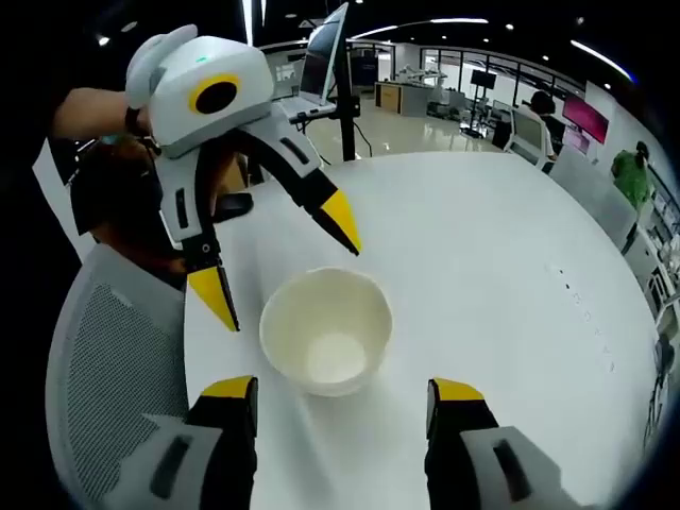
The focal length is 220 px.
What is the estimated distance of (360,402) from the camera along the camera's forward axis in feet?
0.622

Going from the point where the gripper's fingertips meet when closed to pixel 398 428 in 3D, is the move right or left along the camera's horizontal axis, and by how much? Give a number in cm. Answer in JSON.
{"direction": "right", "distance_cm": 4.3}

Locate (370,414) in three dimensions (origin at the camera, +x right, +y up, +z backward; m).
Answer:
(0.027, -0.138, -0.181)

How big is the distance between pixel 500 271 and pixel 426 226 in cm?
14.2

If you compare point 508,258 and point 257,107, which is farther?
point 508,258

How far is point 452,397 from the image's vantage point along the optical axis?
0.250 feet

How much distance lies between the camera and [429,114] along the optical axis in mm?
3664

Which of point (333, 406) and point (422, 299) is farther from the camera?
point (422, 299)

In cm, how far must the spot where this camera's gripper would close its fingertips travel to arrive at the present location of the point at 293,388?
11.4

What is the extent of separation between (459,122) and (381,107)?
1.785 m

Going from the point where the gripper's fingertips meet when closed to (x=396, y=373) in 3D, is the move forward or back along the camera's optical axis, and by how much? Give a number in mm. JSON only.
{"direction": "forward", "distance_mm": 78}

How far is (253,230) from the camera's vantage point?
1.170ft

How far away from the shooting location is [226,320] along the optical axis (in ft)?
0.452

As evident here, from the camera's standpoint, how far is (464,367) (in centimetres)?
20.0

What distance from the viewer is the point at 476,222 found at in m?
0.346

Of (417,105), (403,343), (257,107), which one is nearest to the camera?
(257,107)

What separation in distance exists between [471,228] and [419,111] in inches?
187.50

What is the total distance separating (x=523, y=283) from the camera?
260 mm

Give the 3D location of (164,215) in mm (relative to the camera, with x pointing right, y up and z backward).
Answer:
(-117, 37, -109)

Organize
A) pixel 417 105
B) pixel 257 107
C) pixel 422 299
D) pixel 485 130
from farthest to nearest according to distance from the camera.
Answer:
pixel 417 105
pixel 485 130
pixel 422 299
pixel 257 107

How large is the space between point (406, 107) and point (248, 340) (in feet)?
15.928

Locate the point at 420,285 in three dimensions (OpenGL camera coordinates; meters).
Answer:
(0.100, -0.017, -0.271)

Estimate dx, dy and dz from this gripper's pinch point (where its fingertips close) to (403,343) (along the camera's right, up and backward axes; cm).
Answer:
(5.5, -2.2, -9.7)

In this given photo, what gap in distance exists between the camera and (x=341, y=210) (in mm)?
157

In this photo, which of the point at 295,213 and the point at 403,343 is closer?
the point at 403,343

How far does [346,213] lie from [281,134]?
0.250ft

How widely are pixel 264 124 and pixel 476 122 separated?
508.7 cm
